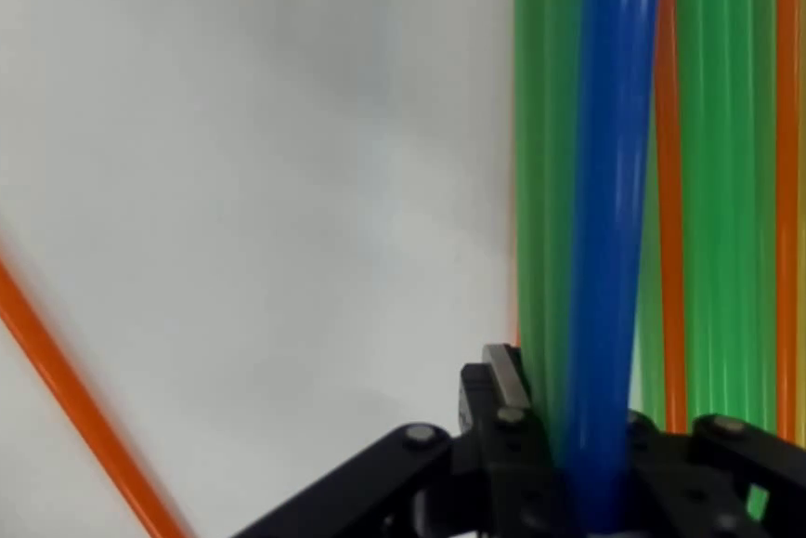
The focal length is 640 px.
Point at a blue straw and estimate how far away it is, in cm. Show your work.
Position in the image: (606, 277)
Edges: (573, 251), (639, 255)
Span in the image = √((639 - 573)² + (255 - 251)²) = 66 px
Physical span ≈ 1.0 cm
Depth = focal length × physical span / span in the image = 640 × 1.0 / 66 = 9.7 cm
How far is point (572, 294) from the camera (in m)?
0.10
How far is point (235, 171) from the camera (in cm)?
18.3
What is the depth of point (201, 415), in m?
0.20
